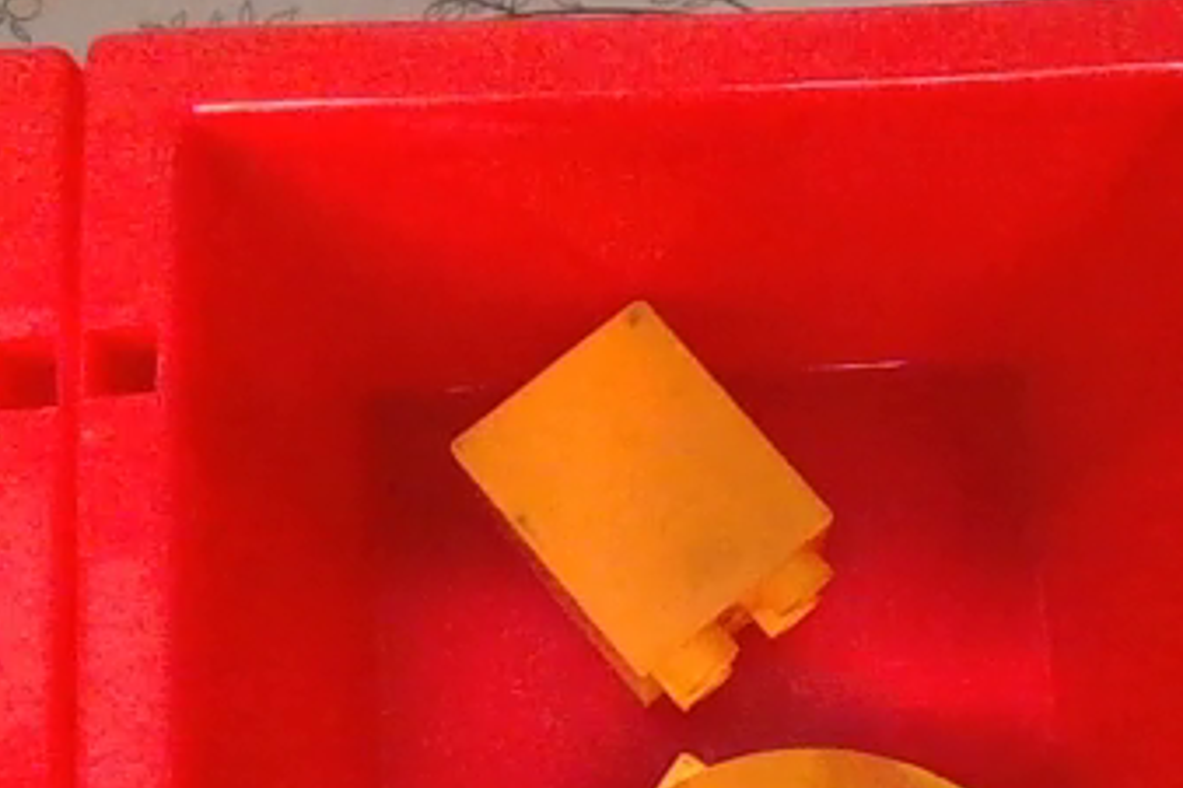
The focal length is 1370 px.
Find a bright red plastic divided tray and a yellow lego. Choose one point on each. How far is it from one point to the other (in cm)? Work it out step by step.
Bright red plastic divided tray: pixel (995, 253), depth ≈ 17.1 cm
Yellow lego: pixel (645, 492), depth ≈ 17.0 cm
Offset in the image plane ≈ 5.3 cm
Depth offset = 17.1 - 17.0 = 0.1 cm
Distance = √(offset in the image plane² + depth offset²) = √(5.3² + 0.1²) = 5.3 cm
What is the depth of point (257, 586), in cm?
14.4
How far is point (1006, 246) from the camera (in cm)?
16.8
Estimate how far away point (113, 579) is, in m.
0.12
